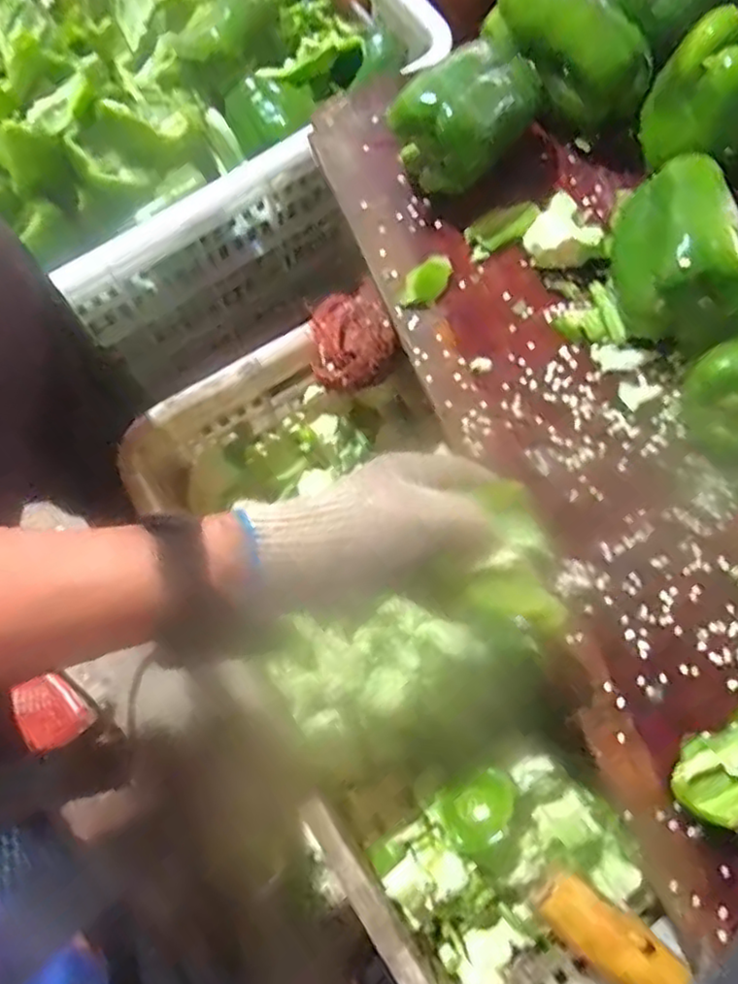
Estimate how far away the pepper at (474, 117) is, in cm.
46.5
